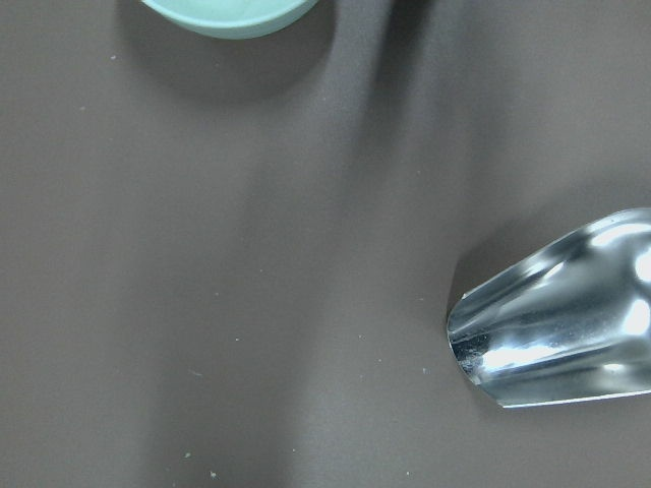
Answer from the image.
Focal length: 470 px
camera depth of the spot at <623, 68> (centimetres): 29
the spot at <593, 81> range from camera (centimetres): 29
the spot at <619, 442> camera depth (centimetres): 29
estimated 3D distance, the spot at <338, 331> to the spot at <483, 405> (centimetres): 10
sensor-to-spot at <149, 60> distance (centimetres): 29
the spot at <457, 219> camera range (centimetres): 29
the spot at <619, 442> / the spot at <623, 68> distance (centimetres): 23
